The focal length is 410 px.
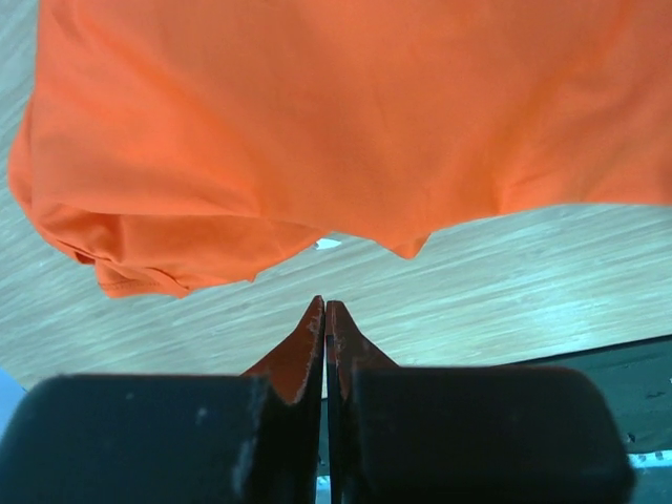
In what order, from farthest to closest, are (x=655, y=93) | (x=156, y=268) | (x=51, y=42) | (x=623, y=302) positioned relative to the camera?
(x=156, y=268) > (x=623, y=302) > (x=51, y=42) > (x=655, y=93)

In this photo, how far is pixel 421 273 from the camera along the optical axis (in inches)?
10.89

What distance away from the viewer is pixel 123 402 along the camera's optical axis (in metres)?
0.032

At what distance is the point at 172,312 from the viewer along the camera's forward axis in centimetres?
35.5

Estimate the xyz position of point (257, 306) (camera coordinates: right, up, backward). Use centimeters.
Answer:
(-6.3, -4.1, -32.8)

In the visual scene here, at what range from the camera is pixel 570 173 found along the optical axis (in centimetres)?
21.4

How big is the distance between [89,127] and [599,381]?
364 mm

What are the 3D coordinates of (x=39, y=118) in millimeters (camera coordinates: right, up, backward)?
(-167, 77, -229)

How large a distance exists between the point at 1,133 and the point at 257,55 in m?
0.221

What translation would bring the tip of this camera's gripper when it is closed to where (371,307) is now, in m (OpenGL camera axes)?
(0.028, -0.020, -0.153)

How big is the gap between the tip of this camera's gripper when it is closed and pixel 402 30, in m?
0.132

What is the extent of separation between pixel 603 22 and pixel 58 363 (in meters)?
0.543

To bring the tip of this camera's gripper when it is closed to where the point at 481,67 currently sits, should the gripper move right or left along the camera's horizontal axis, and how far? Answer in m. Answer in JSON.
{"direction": "right", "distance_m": 0.070}

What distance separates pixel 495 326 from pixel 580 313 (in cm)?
5.3

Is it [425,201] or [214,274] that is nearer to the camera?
[425,201]

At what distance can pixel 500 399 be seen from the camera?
0.033 metres

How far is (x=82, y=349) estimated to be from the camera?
0.417 meters

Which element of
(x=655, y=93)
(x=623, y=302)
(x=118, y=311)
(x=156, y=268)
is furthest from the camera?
(x=118, y=311)

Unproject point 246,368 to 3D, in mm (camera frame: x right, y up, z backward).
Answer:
(-82, -103, -373)

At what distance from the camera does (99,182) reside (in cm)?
22.8

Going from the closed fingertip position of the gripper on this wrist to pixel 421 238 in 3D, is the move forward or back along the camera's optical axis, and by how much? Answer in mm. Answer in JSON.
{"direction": "forward", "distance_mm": 74}

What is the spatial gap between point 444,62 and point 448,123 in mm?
28

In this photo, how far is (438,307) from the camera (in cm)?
28.8

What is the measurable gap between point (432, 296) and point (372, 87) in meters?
0.147

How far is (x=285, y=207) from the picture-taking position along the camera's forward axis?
231 mm

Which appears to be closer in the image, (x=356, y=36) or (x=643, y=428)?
(x=356, y=36)

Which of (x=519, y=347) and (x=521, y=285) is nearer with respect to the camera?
(x=521, y=285)
